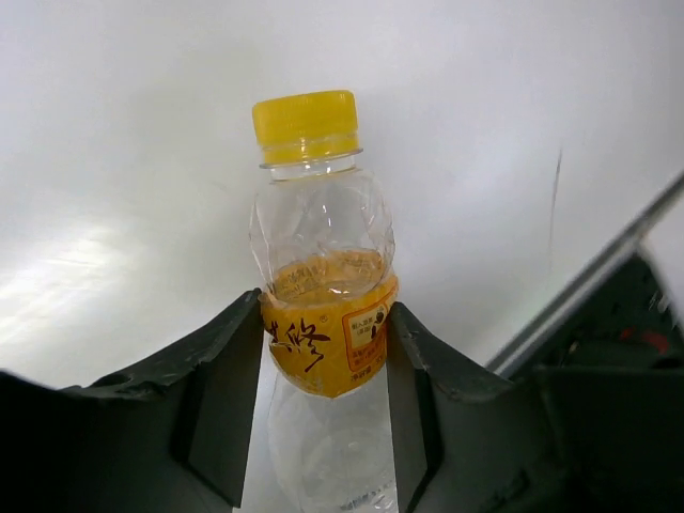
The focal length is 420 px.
From where the picture was taken, pixel (102,310) is about 0.199m away.
Looking through the camera, pixel (399,80) is about 0.241m away.
The estimated depth of pixel (492,133) from the camera is 0.265m.
Looking through the camera, pixel (117,50) is about 0.193m away.
As the crow flies, pixel (117,50) to pixel (117,124) is 0.034m.
The nearer to the camera, of pixel (508,276) and pixel (279,252), is pixel (279,252).
The distance from the camera to pixel (117,124) is 0.195m.
